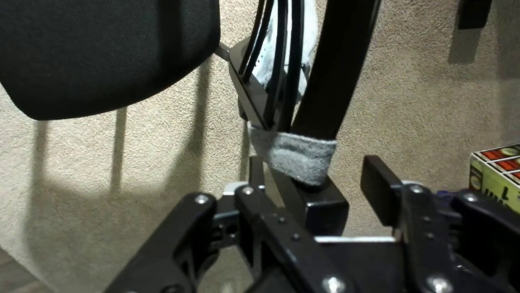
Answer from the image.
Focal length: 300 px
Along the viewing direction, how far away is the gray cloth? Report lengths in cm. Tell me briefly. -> Roughly 16.0 centimetres from the viewpoint.
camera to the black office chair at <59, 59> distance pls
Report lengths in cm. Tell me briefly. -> Approximately 51.8 centimetres.
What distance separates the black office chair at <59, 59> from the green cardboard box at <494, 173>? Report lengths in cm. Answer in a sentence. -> They're about 129.0 centimetres apart.
